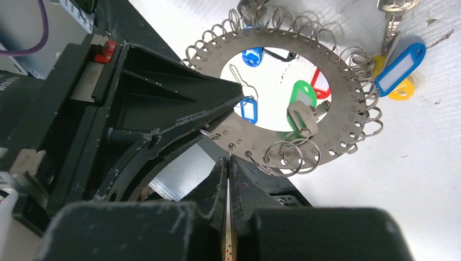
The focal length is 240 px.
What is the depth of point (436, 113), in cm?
20.6
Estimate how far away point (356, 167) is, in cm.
29.2
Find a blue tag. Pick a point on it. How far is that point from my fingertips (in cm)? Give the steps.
Where the fingertips would meet: at (228, 160), depth: about 14.9 cm
Blue tag: at (251, 55), depth: about 25.1 cm
Ahead = object depth - fingertip depth = 25.1 - 14.9 = 10.2 cm
Right of the fingertips: about 2.4 cm
Down from the fingertips: about -10.0 cm
Total distance = sqrt(ahead^2 + right^2 + down^2) = sqrt(10.2^2 + 2.4^2 + (-10.0)^2) = 14.5 cm
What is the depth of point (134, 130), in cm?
11.8
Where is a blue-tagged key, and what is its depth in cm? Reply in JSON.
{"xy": [394, 73], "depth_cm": 18.7}
